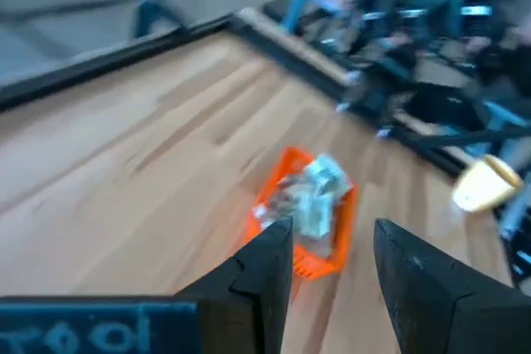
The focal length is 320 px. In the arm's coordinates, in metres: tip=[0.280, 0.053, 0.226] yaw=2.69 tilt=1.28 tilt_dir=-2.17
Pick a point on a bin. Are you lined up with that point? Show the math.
Bin: at (302, 211)
Going straight down, the gripper lands: below the image
Gap right in the image ≈ 0.055 m
Gap up in the image ≈ 0.188 m
Image right, in the arm's axes = (cos(yaw), sin(yaw)) = (cos(2.69), sin(2.69)) = (-0.900, 0.436)
Image up, in the arm's axes = (-sin(yaw), cos(yaw)) = (-0.436, -0.900)
Move = gap right × image right + gap up × image up = 0.055 × (-0.900, 0.436) + 0.188 × (-0.436, -0.900) = (-0.131, -0.145) m
Goal = tip + move = (0.280, 0.053) + (-0.131, -0.145) = (0.149, -0.092) m
Distance to move = √((-0.131)² + (-0.145)²) = 0.195 m
Lined up (within 0.02 m)? 0.195 ≥ 0.02, so no
